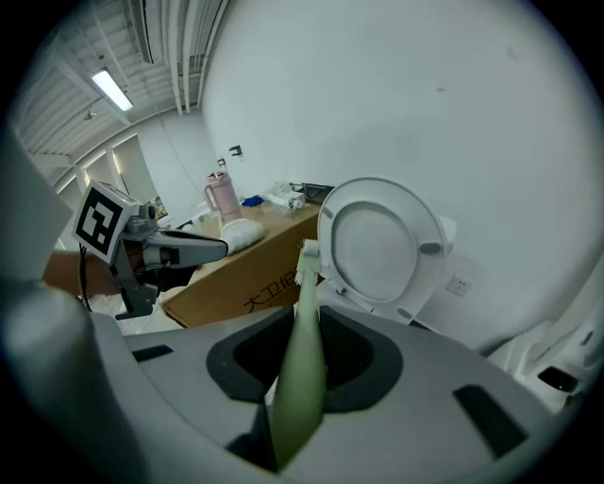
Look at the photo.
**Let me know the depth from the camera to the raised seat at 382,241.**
315 millimetres

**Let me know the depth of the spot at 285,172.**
921 millimetres

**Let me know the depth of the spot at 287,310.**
99 millimetres

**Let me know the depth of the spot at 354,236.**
383 millimetres

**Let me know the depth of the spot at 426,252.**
226 millimetres

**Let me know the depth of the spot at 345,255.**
438 millimetres

